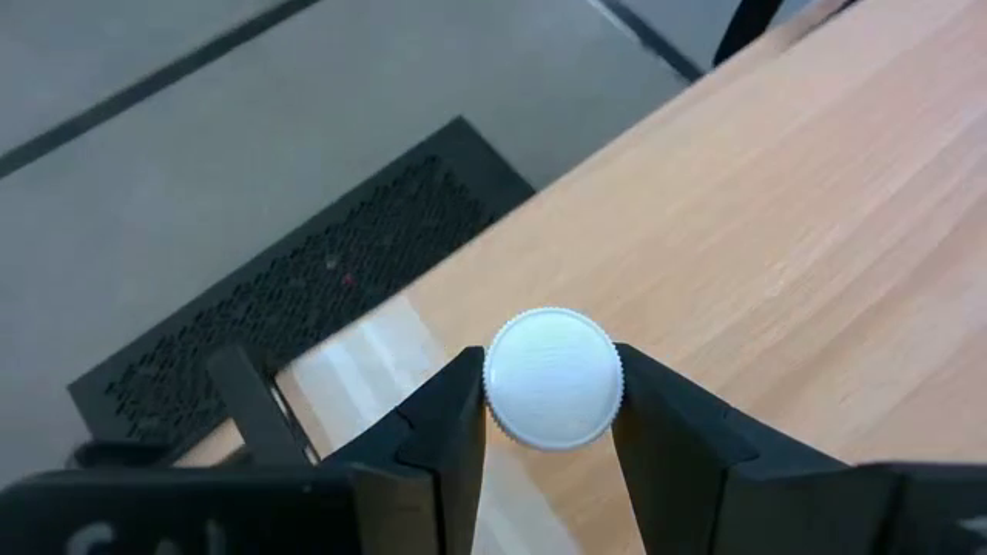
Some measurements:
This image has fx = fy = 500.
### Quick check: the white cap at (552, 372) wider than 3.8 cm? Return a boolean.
False

